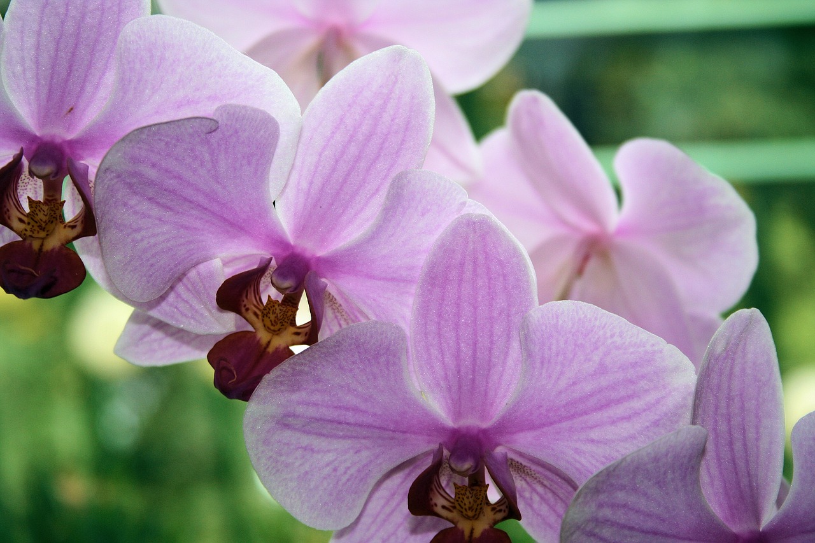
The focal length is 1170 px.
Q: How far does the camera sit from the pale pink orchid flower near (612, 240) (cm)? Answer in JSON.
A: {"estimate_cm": 29.7}
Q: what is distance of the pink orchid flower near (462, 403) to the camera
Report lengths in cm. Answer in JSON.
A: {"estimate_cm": 22.0}
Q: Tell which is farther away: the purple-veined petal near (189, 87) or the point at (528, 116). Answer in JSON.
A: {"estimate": "point at (528, 116)"}
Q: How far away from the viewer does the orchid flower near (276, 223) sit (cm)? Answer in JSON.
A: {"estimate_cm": 22.4}
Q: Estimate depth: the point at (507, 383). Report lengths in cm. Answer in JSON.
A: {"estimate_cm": 21.8}
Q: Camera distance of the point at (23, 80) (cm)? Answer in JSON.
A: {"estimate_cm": 21.4}
